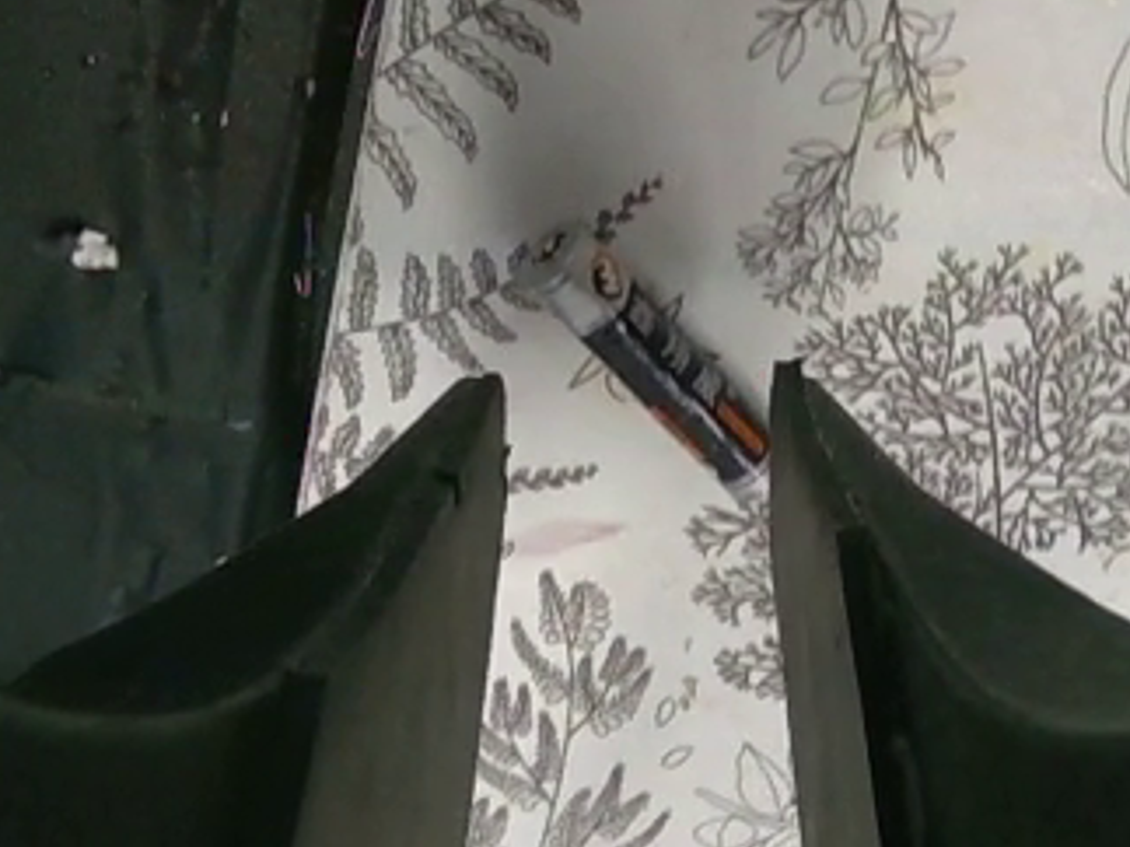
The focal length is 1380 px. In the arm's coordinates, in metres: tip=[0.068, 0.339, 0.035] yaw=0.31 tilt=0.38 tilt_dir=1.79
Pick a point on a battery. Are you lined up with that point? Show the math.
Battery: pixel (571, 271)
Spot straight below the gripper: (632, 312)
Error right in the picture: about -0.008 m
Error up in the picture: about 0.006 m
Picture right, in the arm's axes = (cos(yaw), sin(yaw)) = (cos(0.31), sin(0.31)) = (0.952, 0.305)
Picture up, in the arm's axes = (-sin(yaw), cos(yaw)) = (-0.305, 0.952)
Move = error right * picture right + error up * picture up = -0.008 * (0.952, 0.305) + 0.006 * (-0.305, 0.952) = (-0.009, 0.003) m
Goal = tip + move = (0.068, 0.339) + (-0.009, 0.003) = (0.059, 0.342) m
Length of the move = sqrt((-0.009)^2 + 0.003^2) = 0.009 m
Lined up (within 0.02 m)? 0.009 < 0.02, so yes
